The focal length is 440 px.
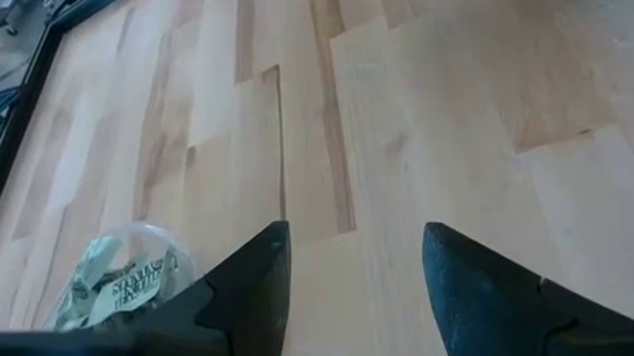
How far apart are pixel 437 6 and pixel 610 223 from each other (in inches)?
6.74

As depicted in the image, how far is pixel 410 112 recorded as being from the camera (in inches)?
9.97

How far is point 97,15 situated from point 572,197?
0.600 m

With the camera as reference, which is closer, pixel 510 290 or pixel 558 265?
pixel 510 290

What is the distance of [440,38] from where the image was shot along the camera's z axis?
0.267 m

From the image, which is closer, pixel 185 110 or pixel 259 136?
pixel 259 136

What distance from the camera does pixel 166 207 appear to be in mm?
323

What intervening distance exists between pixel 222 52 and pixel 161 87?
71mm

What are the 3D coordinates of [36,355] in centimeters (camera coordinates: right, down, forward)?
(-2.2, 1.4, 3.5)

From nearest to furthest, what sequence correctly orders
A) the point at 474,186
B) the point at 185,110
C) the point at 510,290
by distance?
the point at 510,290 < the point at 474,186 < the point at 185,110

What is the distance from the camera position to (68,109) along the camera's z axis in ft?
1.593

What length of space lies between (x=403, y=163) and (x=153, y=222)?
0.191 metres

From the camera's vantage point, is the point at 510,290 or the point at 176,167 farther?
the point at 176,167

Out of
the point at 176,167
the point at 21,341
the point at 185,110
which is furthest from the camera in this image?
the point at 185,110

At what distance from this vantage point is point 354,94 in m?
0.282

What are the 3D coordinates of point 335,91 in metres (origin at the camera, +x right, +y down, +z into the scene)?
(0.012, -0.057, 0.291)

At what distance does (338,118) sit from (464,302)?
8.09 inches

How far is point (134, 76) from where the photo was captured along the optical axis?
0.444 m

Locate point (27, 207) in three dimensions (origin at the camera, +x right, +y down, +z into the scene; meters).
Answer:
(-0.282, 0.028, 0.428)

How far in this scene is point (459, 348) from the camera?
3.40 inches

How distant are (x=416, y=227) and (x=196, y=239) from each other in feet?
0.489

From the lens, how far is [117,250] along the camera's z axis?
251 mm

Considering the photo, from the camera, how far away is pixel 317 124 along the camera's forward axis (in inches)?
11.26
